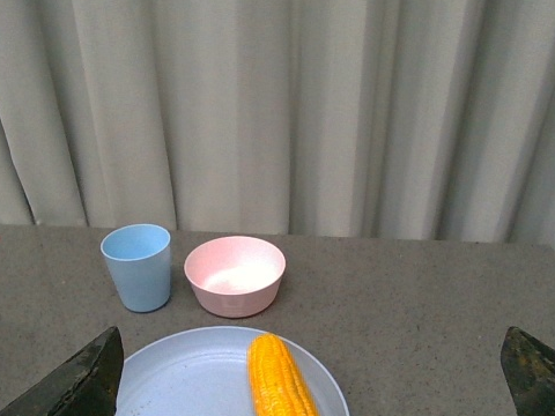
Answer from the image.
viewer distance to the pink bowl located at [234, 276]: 592 millimeters
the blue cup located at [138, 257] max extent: 102 millimeters
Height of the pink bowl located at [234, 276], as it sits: 46 millimeters
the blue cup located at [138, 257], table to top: 85 millimeters
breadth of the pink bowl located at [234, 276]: 112 millimeters
